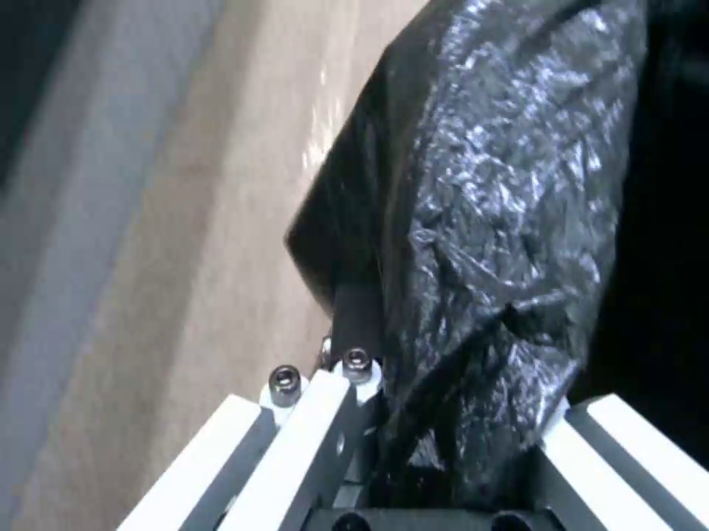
point <114, 54> to point <353, 297> depth separation: 24 centimeters
depth reading for point <131, 177>: 43 centimeters
camera depth of point <216, 298>: 41 centimeters
point <273, 206> depth (from camera): 45 centimeters
point <258, 302> depth from viewpoint: 41 centimeters
camera range to point <235, 282>: 42 centimeters
measured distance point <131, 177> to point <273, 206>: 17 centimeters
